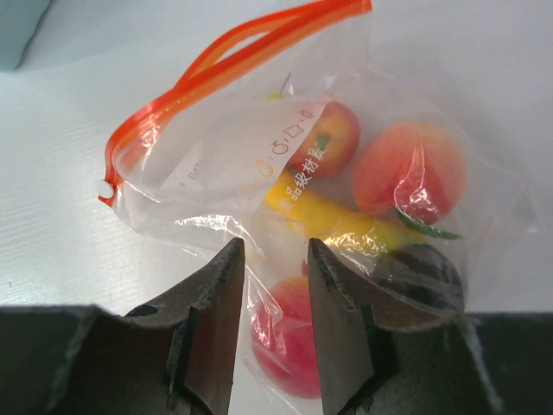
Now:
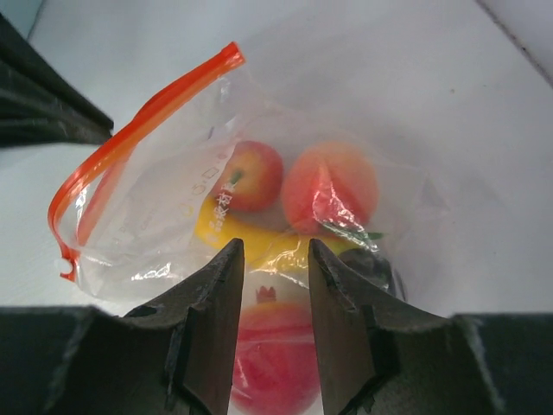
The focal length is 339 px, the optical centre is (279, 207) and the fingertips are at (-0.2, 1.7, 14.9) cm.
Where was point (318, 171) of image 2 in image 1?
[411, 154]
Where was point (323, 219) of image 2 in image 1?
[402, 207]
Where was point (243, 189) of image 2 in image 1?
[328, 158]
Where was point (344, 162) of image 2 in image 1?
[441, 150]
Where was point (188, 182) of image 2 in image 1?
[268, 137]
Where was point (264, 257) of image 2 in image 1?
[329, 233]
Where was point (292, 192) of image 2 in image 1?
[373, 170]
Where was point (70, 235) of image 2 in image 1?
[129, 168]
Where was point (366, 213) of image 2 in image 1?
[448, 210]
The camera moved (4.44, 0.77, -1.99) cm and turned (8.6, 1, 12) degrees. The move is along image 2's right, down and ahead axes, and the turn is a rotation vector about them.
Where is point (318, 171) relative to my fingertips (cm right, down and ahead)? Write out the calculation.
Match in image 1: (411, 154)
Lens distortion: small
Corrected for the turn = (411, 154) rotated by (-8.6, -1, -12) degrees = (394, 180)
Shift in x = 394 - 318 = 76 px
Pixels from centre = 394 - 279 = 115 px
Depth = (focal length × move right - pixels from centre × move ahead) / shift = (339 × 4.44 - 115 × (-1.99)) / 76 = (1505.16 - (-228.85)) / 76 = 1734.01 / 76 = 22.8 cm
Right of the camera = (x - centre x) × depth / focal length = (318 - 279) × 22.8 / 339 = 2.6 cm
Down from the camera = (y - centre y) × depth / focal length = (171 - 207) × 22.8 / 339 = -2.4 cm
Offset = (right, down, depth) - fingertips = (2.6, -2.4, 22.8) - (-0.2, 1.7, 14.9) = (2.8, -4.1, 7.9) cm
Between the fingers? no
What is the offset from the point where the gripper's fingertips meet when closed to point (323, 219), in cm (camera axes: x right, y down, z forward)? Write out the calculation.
Match in image 1: (402, 207)
Lens distortion: small
Corrected for the turn = (402, 207) rotated by (-8.6, -1, -12) degrees = (399, 233)
Shift in x = 399 - 323 = 76 px
Pixels from centre = 399 - 279 = 120 px
Depth = (focal length × move right - pixels from centre × move ahead) / shift = (339 × 4.44 - 120 × (-1.99)) / 76 = (1505.16 - (-238.8)) / 76 = 1743.96 / 76 = 22.9 cm
Right of the camera = (x - centre x) × depth / focal length = (323 - 279) × 22.9 / 339 = 3.0 cm
Down from the camera = (y - centre y) × depth / focal length = (219 - 207) × 22.9 / 339 = 0.8 cm
Offset = (right, down, depth) - fingertips = (3.0, 0.8, 22.9) - (-0.2, 1.7, 14.9) = (3.2, -0.9, 8.0) cm
Between the fingers? no
